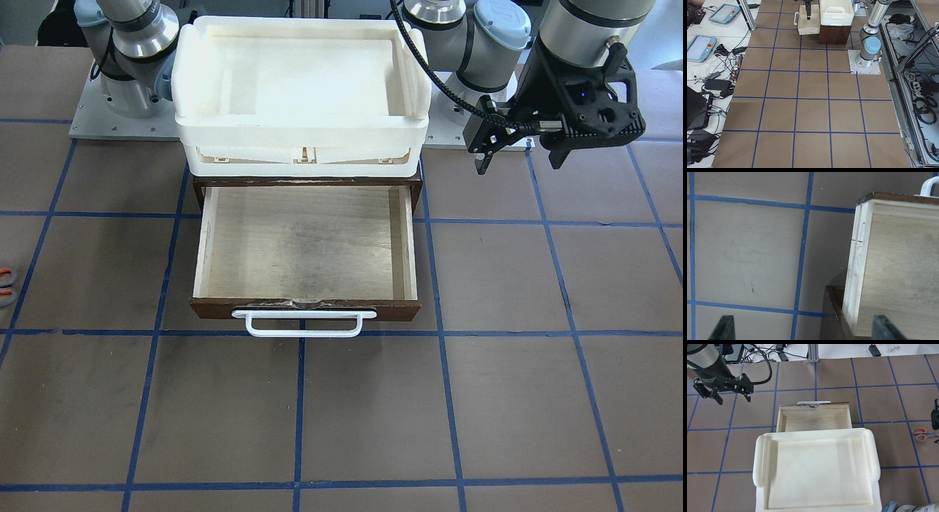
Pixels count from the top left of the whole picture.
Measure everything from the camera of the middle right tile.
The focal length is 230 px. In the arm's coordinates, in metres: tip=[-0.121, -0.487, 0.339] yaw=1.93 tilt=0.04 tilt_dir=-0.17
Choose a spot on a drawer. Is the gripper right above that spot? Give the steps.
Drawer: at (896, 257)
Where the gripper would land: (799, 241)
Error right in the picture: about 0.155 m
Error up in the picture: about -0.010 m
Picture right, in the arm's axes = (cos(yaw), sin(yaw)) = (cos(1.93), sin(1.93)) = (-0.352, 0.936)
Picture up, in the arm's axes = (-sin(yaw), cos(yaw)) = (-0.936, -0.352)
Move = error right * picture right + error up * picture up = 0.155 * (-0.352, 0.936) + (-0.010) * (-0.936, -0.352) = (-0.045, 0.149) m
Target = tip + move = (-0.121, -0.487) + (-0.045, 0.149) = (-0.166, -0.338) m
Length of the move = sqrt((-0.045)^2 + 0.149^2) = 0.156 m
Lined up (within 0.02 m)? 0.156 >= 0.02, so no
